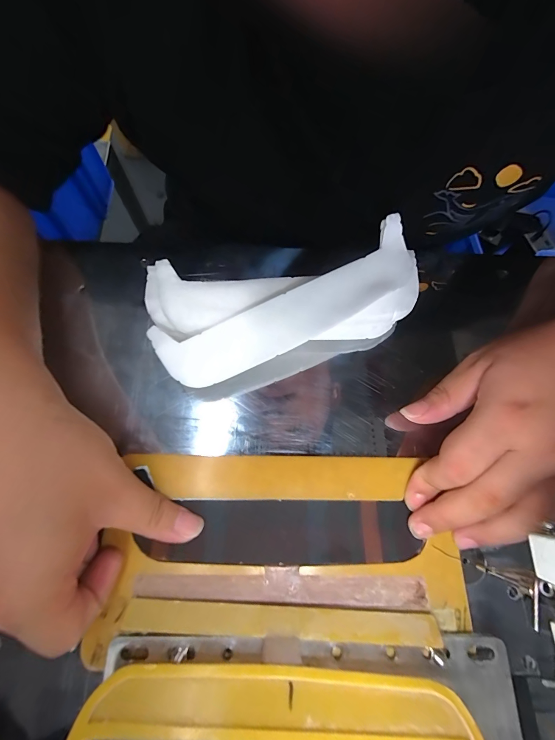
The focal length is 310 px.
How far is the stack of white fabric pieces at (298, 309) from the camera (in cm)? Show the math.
Edges: (147, 337), (419, 283)
Actual span: about 20.4 cm
Apparent span = sqrt((419 - 147)^2 + (337 - 283)^2) = 277 px
Depth = focal length * actual span / apparent span = 310 * 20.4 / 277 = 22.8 cm
